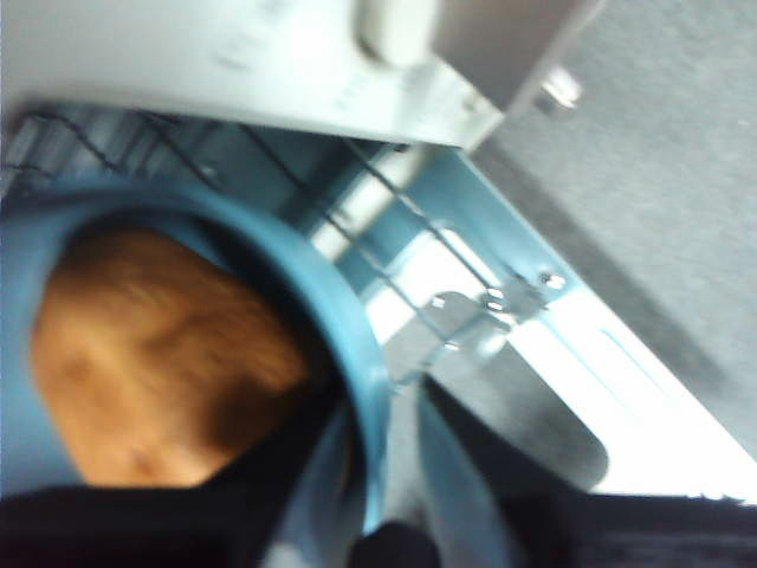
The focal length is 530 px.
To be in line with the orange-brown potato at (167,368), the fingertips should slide five centimetres to the left.
